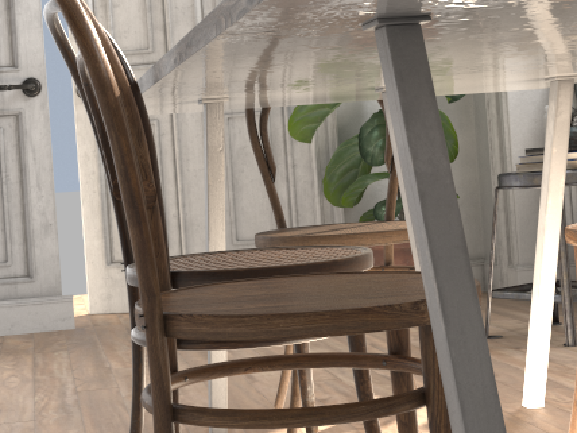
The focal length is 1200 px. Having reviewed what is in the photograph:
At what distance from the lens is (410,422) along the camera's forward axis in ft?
5.55

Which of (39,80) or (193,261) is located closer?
(193,261)

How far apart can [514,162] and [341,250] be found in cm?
274

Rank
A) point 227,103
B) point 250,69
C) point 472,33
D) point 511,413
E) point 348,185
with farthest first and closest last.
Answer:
point 348,185 → point 511,413 → point 227,103 → point 250,69 → point 472,33

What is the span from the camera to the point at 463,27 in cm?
133

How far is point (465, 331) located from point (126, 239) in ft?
3.91

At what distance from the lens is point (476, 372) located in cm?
108

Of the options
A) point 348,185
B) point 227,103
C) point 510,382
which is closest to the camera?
point 227,103

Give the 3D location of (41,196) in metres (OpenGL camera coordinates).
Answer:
(-1.00, 0.08, -4.79)

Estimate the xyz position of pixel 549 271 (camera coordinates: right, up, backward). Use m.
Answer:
(0.58, -0.12, -2.72)

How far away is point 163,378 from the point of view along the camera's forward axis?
1394 millimetres

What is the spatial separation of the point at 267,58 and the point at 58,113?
44.8 metres

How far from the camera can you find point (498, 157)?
16.0 feet

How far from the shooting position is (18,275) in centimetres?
480

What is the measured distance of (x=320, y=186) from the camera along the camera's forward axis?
197 inches

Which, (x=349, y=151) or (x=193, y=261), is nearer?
(x=193, y=261)

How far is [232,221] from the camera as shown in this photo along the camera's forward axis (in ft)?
16.8

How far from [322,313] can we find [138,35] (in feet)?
13.1

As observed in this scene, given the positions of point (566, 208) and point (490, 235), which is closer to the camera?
point (566, 208)

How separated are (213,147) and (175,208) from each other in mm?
2766

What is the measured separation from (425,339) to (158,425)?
1.07 ft

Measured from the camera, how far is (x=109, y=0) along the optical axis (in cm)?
516

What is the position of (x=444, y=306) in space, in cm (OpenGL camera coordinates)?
(14, -8, -109)
